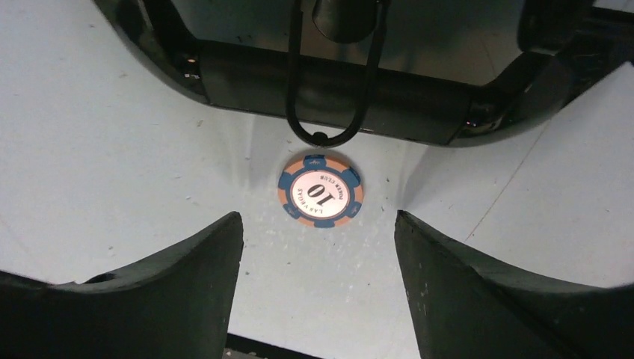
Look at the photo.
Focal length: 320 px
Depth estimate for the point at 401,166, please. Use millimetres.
~140mm.

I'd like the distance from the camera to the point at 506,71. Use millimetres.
~95mm.

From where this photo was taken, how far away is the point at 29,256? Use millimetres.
~212mm.

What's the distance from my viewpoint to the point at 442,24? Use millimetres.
~109mm.

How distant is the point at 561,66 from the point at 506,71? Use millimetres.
~17mm.

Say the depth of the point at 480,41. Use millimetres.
~110mm.

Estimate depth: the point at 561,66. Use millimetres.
~79mm.

